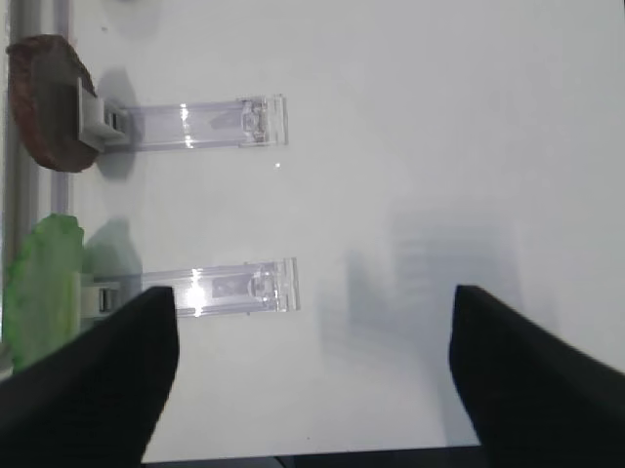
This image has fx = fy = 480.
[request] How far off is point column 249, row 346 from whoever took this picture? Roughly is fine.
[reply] About 345 mm.
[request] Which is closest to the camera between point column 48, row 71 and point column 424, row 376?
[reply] Point column 48, row 71.
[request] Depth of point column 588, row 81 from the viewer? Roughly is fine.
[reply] About 370 mm.
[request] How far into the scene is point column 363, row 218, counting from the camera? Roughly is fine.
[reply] About 357 mm.
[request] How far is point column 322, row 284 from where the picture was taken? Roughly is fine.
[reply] About 351 mm.
